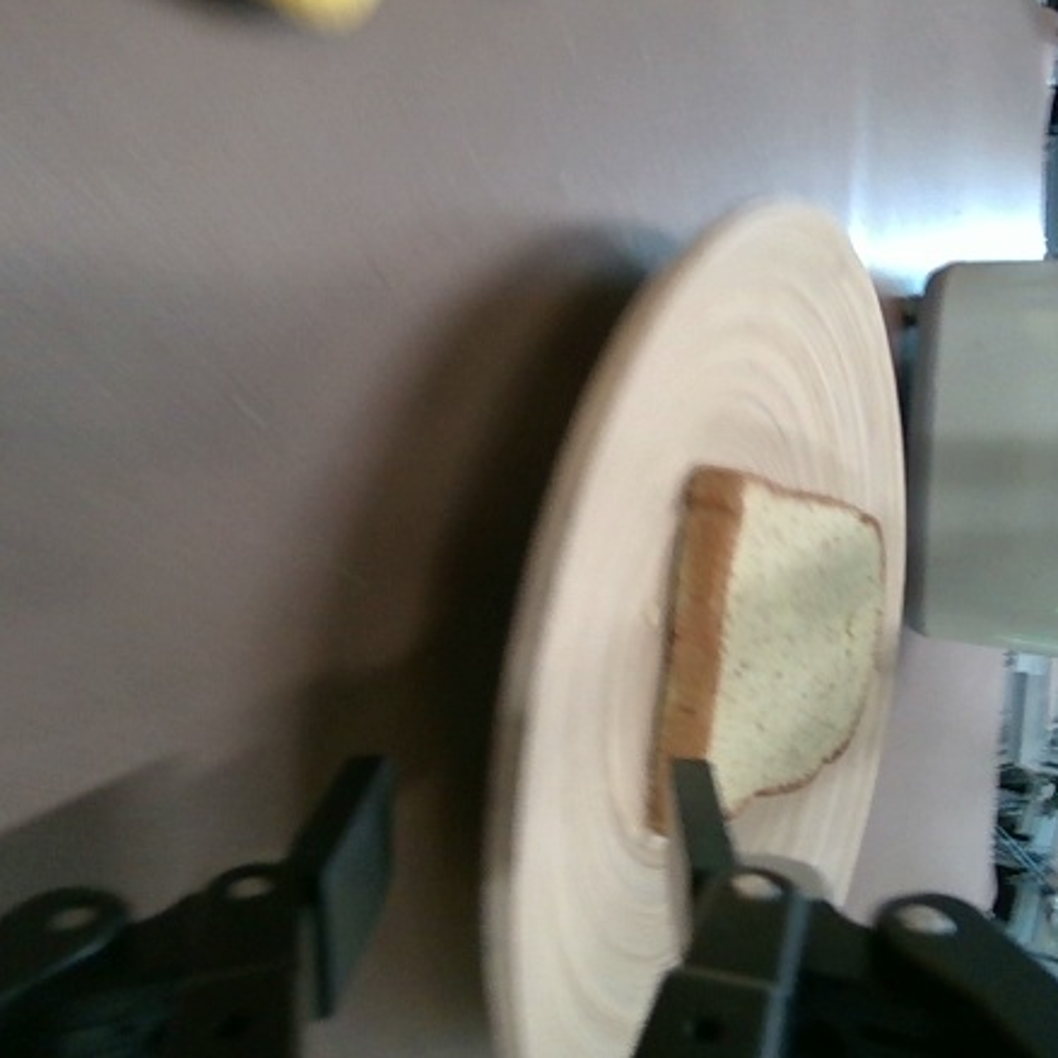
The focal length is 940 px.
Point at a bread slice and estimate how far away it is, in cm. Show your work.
Pixel: (779, 565)
Opposite edges: (756, 793), (790, 491)
Size in the image = sqrt((790 - 756)**2 + (793 - 491)**2) = 304 px
Real size ~ 9.7 cm
Depth = focal length * real size / size in the image = 940 * 9.7 / 304 = 30.0 cm
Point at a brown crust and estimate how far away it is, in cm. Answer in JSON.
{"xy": [714, 490], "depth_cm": 25.4}
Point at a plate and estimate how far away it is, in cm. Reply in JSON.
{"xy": [748, 360], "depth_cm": 27.7}
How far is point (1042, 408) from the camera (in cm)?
53.4
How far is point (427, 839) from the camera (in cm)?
21.7
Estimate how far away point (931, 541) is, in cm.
56.6
